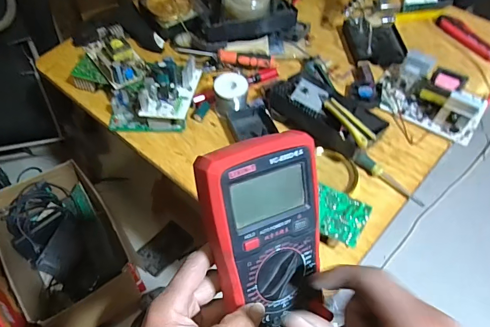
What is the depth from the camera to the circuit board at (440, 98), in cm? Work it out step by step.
Edges: (385, 73), (482, 118)
True size across the line of sight ~ 16.9 cm
Size in pixels = sqrt((482 - 385)**2 + (118 - 73)**2) = 107 px
Focal length ~ 360 px
Depth = focal length * true size / size in pixels = 360 * 16.9 / 107 = 56.9 cm
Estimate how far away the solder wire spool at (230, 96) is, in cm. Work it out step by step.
Edges: (225, 72), (225, 115)
True size across the line of sight ~ 6.9 cm
Size in pixels = 115 - 72 = 43 px
Depth = focal length * true size / size in pixels = 360 * 6.9 / 43 = 57.8 cm
